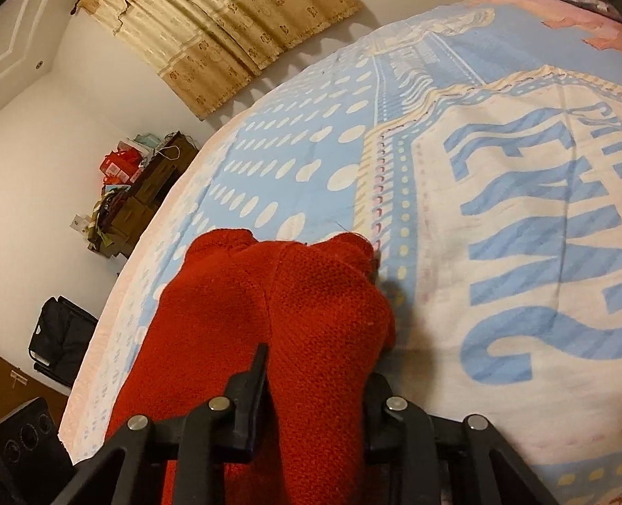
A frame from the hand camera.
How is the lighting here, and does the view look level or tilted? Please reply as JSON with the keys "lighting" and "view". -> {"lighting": "well lit", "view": "tilted"}
Estimate how far from the lens point 170,260 is. In inches, please. Reply in plain English. -> It's about 16.6 inches away.
Estimate the camera's range to the cluttered dresser @ 137,187. In inches, please. Reply in plain English. -> That's 69.1 inches.
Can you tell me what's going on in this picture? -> A black gripper is at a piece of red knitted fabric on a bed with a blue and white patterned cover, in a room with gold-coloured curtains and a cluttered wooden dresser.
Distance of the cluttered dresser @ 137,187 relative to point 348,52, in inches? Reply in plain English. -> Roughly 70.6 inches in a straight line.
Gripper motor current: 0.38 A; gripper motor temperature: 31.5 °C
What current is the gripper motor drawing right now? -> The gripper motor is drawing 0.38 A.
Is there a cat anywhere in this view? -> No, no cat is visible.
